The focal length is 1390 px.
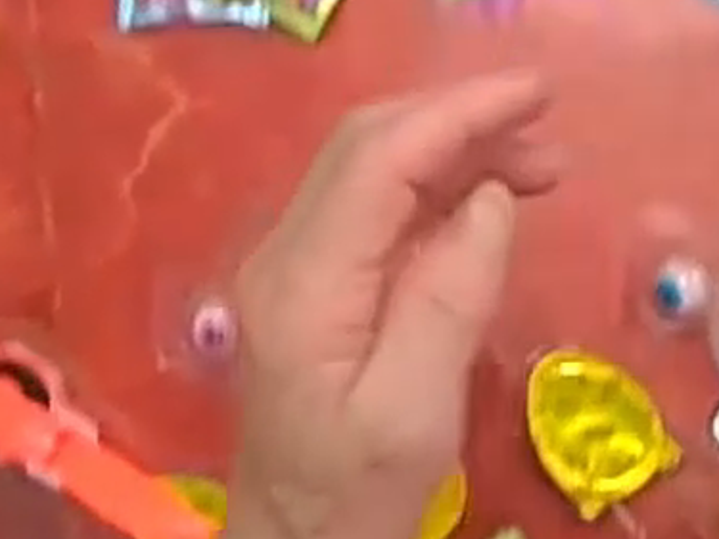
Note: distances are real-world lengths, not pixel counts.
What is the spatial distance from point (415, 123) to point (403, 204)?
0.02 metres

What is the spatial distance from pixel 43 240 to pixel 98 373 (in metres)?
0.05

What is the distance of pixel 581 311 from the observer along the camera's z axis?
47.3 cm

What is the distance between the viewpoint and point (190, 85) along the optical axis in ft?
1.69

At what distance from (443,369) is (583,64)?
8.40 inches

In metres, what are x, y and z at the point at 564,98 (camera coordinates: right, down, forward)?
(0.072, -0.059, 0.484)

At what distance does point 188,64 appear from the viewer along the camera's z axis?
51.6 cm

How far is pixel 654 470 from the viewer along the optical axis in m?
0.46

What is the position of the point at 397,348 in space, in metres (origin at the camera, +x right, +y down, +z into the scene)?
(0.009, 0.017, 0.301)

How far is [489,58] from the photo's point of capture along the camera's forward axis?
0.49 metres

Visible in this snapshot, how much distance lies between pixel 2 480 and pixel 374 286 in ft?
0.84

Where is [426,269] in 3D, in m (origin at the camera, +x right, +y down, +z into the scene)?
(0.015, 0.000, 0.305)

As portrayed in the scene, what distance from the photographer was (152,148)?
0.51 metres

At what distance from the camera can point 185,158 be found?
510mm

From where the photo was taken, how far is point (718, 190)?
0.47 m

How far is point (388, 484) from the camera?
0.989 ft

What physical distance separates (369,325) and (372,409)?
0.061 ft
